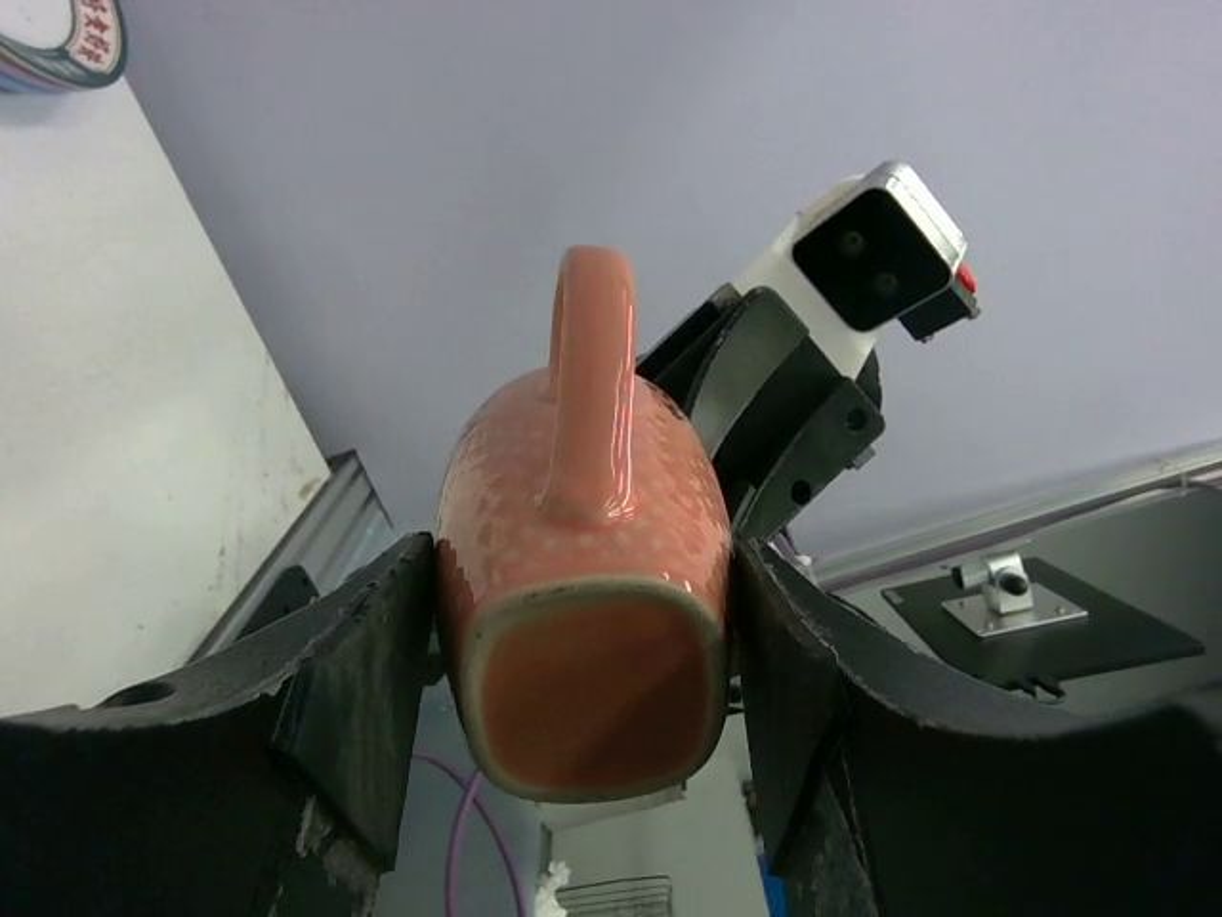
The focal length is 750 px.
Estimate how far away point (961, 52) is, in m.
0.62
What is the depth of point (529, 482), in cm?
12.8
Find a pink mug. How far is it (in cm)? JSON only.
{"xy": [583, 526], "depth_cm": 11.6}
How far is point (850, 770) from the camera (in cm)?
8.0
